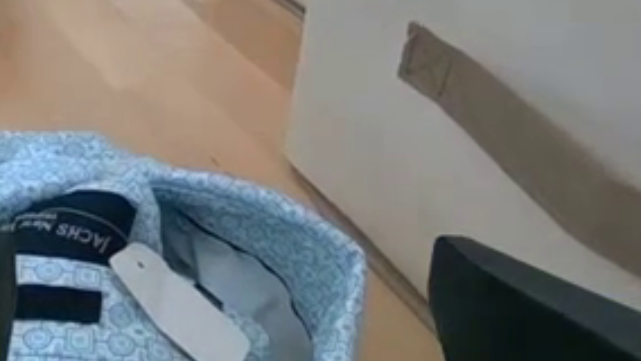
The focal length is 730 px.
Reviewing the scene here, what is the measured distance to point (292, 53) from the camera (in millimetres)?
502

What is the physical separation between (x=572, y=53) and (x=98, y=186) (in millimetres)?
154

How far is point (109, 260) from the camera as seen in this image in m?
0.219

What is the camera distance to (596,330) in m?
0.084

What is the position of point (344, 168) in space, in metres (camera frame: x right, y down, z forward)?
(0.009, -0.006, 0.354)

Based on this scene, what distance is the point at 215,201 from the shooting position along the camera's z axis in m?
0.267

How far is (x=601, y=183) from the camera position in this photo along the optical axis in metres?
0.237

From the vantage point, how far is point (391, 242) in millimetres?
336

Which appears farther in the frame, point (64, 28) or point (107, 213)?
point (64, 28)

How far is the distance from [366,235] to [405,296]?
33mm

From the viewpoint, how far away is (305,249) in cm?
26.6

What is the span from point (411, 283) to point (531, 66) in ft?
0.383

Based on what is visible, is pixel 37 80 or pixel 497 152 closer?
pixel 497 152

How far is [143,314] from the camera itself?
0.703 feet

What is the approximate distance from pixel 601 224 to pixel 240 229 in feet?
0.377

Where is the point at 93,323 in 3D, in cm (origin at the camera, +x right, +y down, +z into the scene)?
(-6.4, 4.1, 20.2)

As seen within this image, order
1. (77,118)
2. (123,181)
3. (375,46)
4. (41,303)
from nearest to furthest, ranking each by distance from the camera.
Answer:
(41,303) < (123,181) < (375,46) < (77,118)

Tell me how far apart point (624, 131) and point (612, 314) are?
0.154 meters

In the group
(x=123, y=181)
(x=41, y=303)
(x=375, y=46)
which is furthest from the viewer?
(x=375, y=46)

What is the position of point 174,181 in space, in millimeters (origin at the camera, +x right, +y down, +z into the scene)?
(-53, 0, 264)

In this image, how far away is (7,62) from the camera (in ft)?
1.475

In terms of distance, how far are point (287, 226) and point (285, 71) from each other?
0.765 ft
